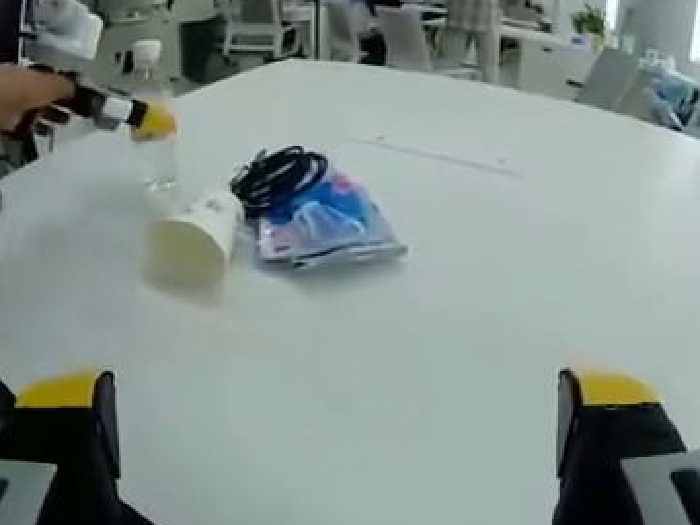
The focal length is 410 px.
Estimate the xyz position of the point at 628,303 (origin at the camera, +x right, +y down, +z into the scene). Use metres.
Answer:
(0.274, 0.051, 0.339)

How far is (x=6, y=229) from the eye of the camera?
1.255 feet

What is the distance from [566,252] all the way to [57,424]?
0.454 meters

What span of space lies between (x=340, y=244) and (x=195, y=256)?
0.417ft

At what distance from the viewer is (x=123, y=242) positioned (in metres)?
0.388

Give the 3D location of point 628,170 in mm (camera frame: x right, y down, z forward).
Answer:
(499, -142, 600)

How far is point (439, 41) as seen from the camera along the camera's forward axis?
2541 millimetres

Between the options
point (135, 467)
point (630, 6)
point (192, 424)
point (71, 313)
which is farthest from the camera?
point (630, 6)

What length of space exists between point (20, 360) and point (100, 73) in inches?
218.98

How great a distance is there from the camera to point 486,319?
13.01 inches

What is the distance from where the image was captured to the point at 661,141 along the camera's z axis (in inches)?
30.11

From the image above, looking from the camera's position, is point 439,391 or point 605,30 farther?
point 605,30

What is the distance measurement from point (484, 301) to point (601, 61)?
154.7cm

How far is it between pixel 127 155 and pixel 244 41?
2.786m

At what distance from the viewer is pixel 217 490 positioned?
8.12 inches

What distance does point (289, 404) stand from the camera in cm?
26.1

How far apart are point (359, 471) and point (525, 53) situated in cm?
326.0

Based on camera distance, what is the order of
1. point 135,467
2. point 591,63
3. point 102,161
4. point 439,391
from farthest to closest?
1. point 591,63
2. point 102,161
3. point 439,391
4. point 135,467

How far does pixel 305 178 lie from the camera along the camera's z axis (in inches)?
16.76

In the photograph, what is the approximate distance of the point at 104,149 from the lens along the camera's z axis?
0.578 metres

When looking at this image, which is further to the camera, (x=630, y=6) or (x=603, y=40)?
(x=630, y=6)

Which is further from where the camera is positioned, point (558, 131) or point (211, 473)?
point (558, 131)

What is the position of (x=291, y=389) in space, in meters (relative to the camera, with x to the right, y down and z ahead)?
(-0.039, 0.088, 0.272)
